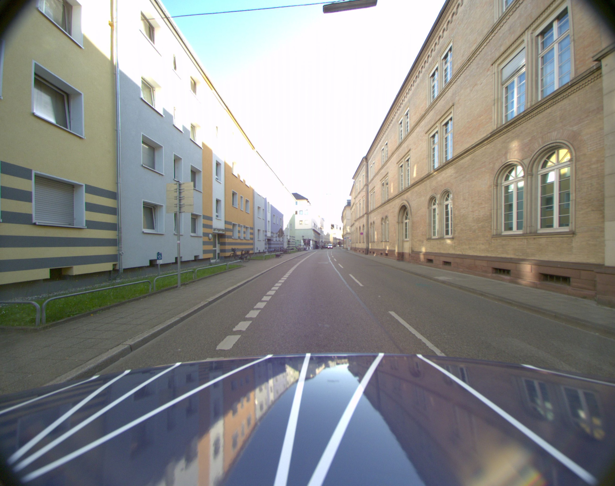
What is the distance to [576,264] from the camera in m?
5.91

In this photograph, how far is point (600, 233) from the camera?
5432mm

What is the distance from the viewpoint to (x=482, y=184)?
30.6 feet

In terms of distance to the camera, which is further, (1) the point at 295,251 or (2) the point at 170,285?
(1) the point at 295,251

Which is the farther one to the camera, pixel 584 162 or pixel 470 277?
pixel 470 277

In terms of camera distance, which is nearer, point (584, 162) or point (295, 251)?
point (584, 162)

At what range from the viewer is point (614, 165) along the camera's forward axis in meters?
4.84

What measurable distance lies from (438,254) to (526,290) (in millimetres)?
5778

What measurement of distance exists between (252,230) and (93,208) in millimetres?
16517

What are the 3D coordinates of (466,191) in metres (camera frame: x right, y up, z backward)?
(7.54, 2.57, -10.34)

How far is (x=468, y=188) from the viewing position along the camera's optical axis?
10235 mm

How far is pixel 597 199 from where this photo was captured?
5471 mm

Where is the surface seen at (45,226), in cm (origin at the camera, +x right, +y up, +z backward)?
(-723, 53, -593)

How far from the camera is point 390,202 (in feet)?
70.7

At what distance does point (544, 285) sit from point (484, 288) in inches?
59.0

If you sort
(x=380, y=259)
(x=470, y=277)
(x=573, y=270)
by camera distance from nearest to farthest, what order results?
(x=573, y=270) → (x=470, y=277) → (x=380, y=259)

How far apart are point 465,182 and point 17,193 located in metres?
15.5

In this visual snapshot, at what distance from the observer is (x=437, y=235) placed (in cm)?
1334

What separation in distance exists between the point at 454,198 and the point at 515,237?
386 cm

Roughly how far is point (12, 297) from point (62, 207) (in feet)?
8.73

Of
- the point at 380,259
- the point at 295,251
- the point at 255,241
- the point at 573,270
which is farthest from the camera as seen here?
the point at 295,251

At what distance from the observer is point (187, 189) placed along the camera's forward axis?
7.01 metres

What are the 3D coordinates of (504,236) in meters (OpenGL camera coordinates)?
(7.65, 0.33, -8.45)
